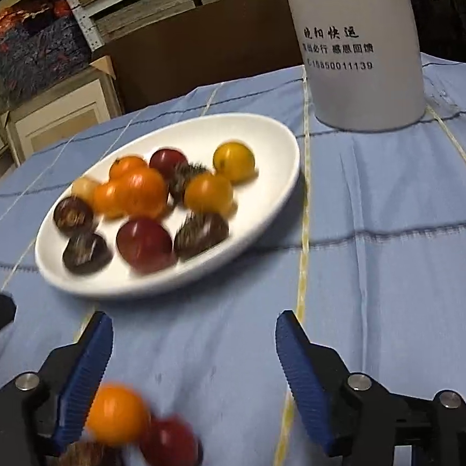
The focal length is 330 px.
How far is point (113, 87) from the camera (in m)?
1.12
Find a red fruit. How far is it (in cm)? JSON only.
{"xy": [167, 445], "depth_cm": 12.9}
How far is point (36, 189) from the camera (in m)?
0.52
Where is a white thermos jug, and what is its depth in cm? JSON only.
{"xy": [352, 16], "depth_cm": 22.6}
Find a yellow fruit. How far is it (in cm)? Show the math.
Pixel: (233, 159)
Edges: (214, 166), (254, 157)
Span in the image = √((254 − 214)² + (166 − 157)²) = 41 px
Real span ≈ 3.7 cm
Distance = focal length × real span / span in the image = 330 × 3.7 / 41 = 29.8 cm
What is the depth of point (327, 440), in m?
0.06
